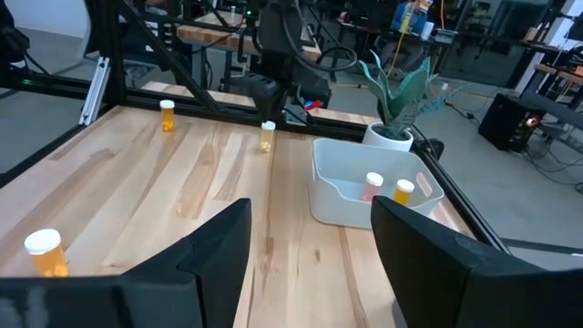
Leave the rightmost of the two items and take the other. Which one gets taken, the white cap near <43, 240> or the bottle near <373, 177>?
The white cap.

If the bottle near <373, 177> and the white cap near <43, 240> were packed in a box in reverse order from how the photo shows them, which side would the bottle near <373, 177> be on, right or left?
Left.

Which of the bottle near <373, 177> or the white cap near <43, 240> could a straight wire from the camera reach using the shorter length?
The white cap.

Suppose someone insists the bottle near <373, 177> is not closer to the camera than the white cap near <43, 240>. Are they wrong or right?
Right.

